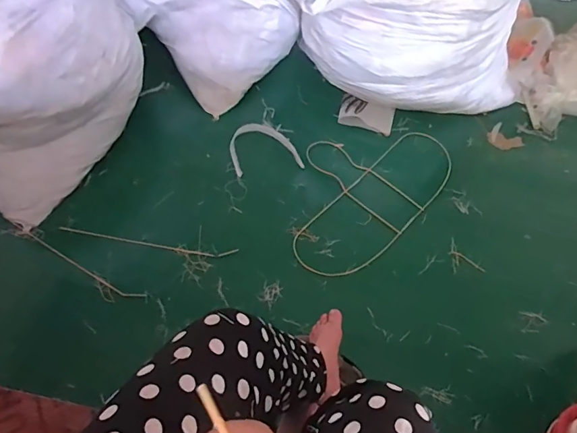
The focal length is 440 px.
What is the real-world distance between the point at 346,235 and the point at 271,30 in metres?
0.889

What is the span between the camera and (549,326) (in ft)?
4.361

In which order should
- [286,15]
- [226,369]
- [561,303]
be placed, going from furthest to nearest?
[286,15] → [561,303] → [226,369]

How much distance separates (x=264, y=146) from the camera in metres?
1.674

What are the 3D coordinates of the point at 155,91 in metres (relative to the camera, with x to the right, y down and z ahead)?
(-0.539, -0.506, 1.793)

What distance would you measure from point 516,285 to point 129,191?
4.420 ft

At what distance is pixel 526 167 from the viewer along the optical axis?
1.689 metres

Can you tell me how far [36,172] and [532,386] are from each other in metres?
1.661

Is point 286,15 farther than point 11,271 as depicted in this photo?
Yes

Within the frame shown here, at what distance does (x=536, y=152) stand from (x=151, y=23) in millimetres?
1641

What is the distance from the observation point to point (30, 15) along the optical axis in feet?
3.712

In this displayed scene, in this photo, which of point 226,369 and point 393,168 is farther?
point 393,168

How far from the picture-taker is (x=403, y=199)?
1539 mm

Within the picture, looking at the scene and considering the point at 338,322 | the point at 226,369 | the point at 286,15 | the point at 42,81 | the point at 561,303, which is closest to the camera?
the point at 226,369

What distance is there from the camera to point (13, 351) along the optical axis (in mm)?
1410

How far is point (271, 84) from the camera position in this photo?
186.3cm

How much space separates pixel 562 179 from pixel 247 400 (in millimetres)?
1625

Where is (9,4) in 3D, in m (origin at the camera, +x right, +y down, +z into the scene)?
(-0.683, -0.518, 1.082)

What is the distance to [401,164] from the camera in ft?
5.368

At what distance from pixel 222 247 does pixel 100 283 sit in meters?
0.385

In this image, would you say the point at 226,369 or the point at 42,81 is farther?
the point at 42,81

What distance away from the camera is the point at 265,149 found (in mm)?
1664

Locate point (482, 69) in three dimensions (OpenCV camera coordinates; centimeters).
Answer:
(72.0, -54.5, 164.0)
